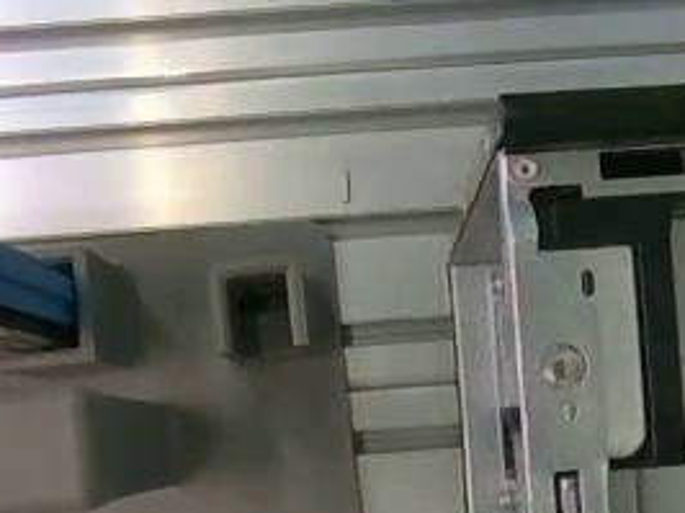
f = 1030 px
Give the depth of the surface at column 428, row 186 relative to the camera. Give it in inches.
Approximately 15.2 inches.
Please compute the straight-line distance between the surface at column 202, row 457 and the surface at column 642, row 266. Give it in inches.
The distance is about 8.1 inches.
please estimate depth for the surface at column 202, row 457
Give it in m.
Roughly 0.366 meters from the viewpoint.
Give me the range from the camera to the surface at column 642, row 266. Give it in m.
Depth: 0.208 meters.
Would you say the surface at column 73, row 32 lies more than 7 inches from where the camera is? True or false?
True.
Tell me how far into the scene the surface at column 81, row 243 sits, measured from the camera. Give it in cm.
It's about 38.5 centimeters away.
